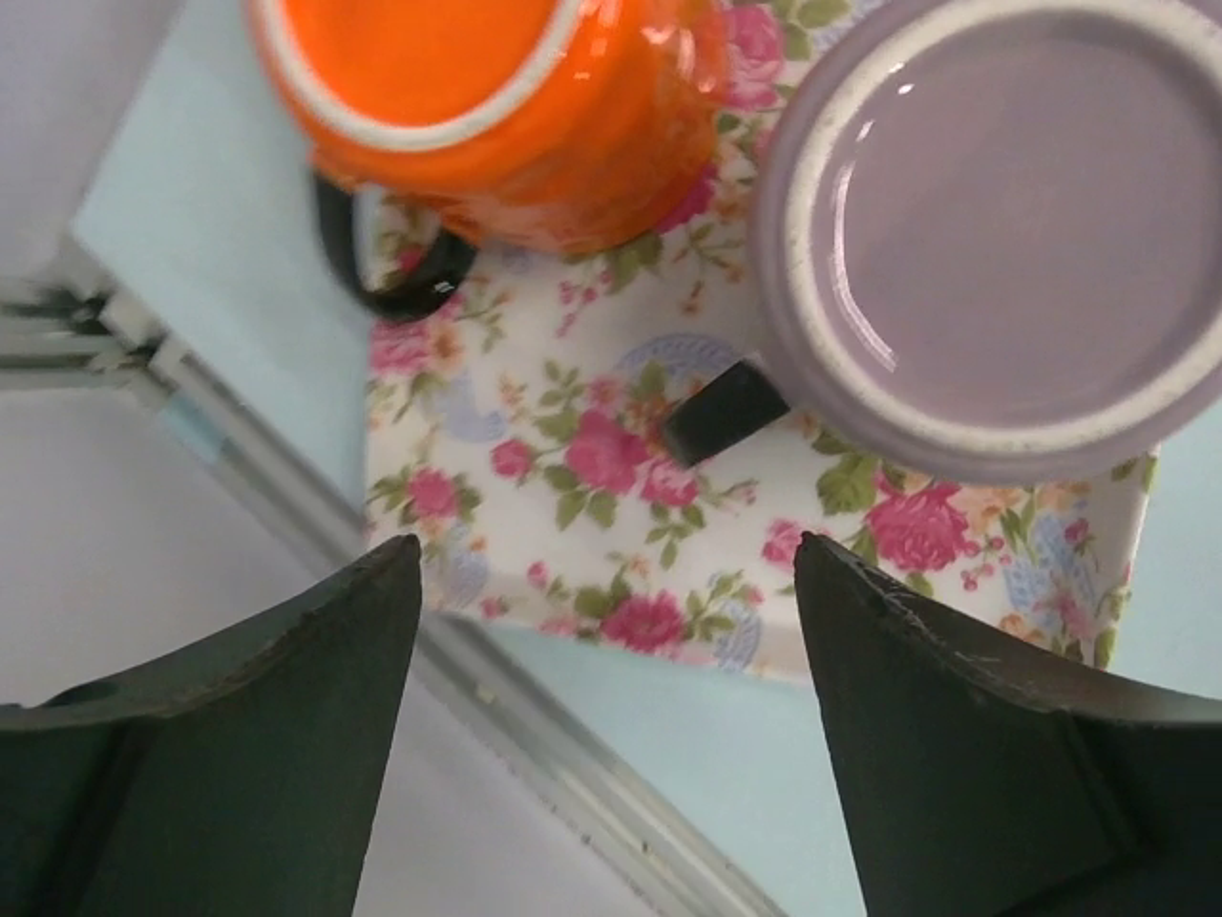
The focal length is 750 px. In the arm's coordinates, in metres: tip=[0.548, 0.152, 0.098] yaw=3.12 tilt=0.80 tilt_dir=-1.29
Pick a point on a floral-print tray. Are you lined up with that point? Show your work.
Floral-print tray: pixel (520, 405)
Spot straight below the gripper: (687, 492)
Error right in the image ≈ -0.053 m
Error up in the image ≈ 0.026 m
Image right, in the arm's axes = (cos(yaw), sin(yaw)) = (cos(3.12), sin(3.12)) = (-1.000, 0.022)
Image up, in the arm's axes = (-sin(yaw), cos(yaw)) = (-0.022, -1.000)
Move = error right · image right + error up · image up = -0.053 · (-1.000, 0.022) + 0.026 · (-0.022, -1.000) = (0.052, -0.027) m
Target = tip + move = (0.548, 0.152) + (0.052, -0.027) = (0.600, 0.125) m
Length of the move = √(0.052² + (-0.027)²) = 0.059 m
Lined up (within 0.02 m)? 0.059 ≥ 0.02, so no
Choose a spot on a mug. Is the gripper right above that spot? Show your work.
Mug: pixel (548, 123)
Spot straight below the gripper: (687, 492)
Error right in the image ≈ -0.008 m
Error up in the image ≈ 0.081 m
Image right, in the arm's axes = (cos(yaw), sin(yaw)) = (cos(3.12), sin(3.12)) = (-1.000, 0.022)
Image up, in the arm's axes = (-sin(yaw), cos(yaw)) = (-0.022, -1.000)
Move = error right · image right + error up · image up = -0.008 · (-1.000, 0.022) + 0.081 · (-0.022, -1.000) = (0.006, -0.081) m
Target = tip + move = (0.548, 0.152) + (0.006, -0.081) = (0.554, 0.071) m
Length of the move = √(0.006² + (-0.081)²) = 0.081 m
Lined up (within 0.02 m)? 0.081 ≥ 0.02, so no
